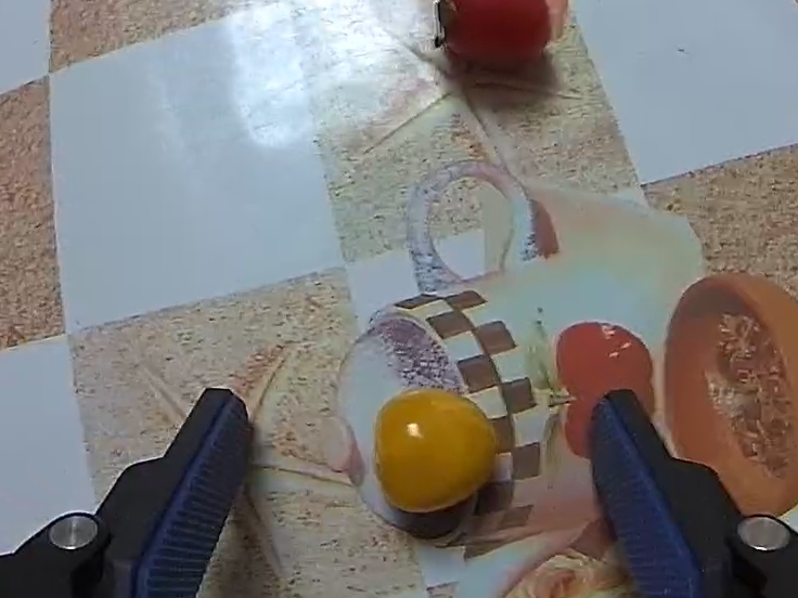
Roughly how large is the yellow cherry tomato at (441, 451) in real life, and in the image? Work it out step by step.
True size ≈ 2.1 cm
Endpoints: (374, 451), (496, 451)
Apparent size = 496 − 374 = 122 px
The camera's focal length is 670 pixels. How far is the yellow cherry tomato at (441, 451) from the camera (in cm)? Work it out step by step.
Depth = focal length × true size ÷ apparent size = 670 × 2.1 ÷ 122 = 11.5 cm
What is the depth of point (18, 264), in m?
0.136
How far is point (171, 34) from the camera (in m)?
0.150
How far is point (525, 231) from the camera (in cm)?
13.4
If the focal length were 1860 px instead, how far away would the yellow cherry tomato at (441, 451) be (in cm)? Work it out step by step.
Depth = focal length × true size ÷ apparent size = 1860 × 2.1 ÷ 122 = 32.0 cm
